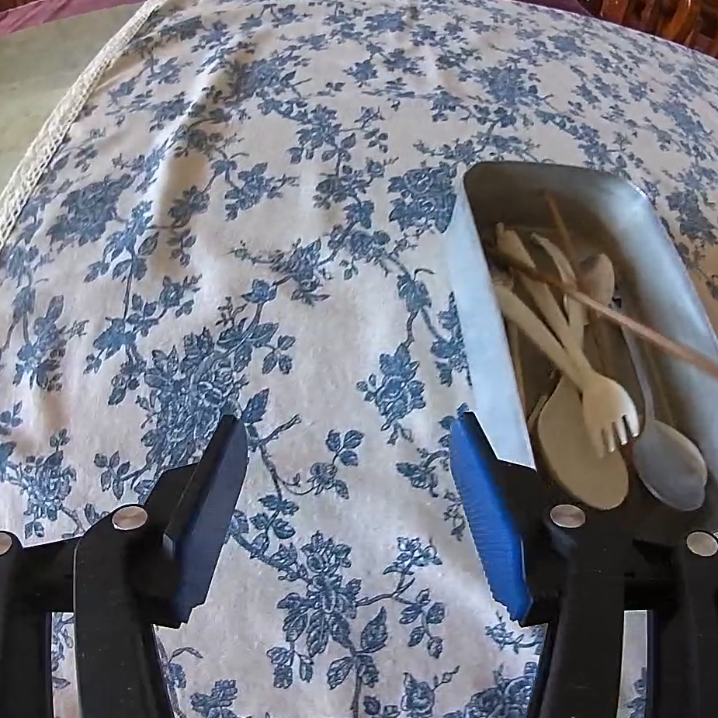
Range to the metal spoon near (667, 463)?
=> about 7.2 inches
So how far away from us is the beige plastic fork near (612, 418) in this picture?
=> about 7.7 inches
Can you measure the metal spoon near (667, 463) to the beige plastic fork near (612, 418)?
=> about 1.5 inches
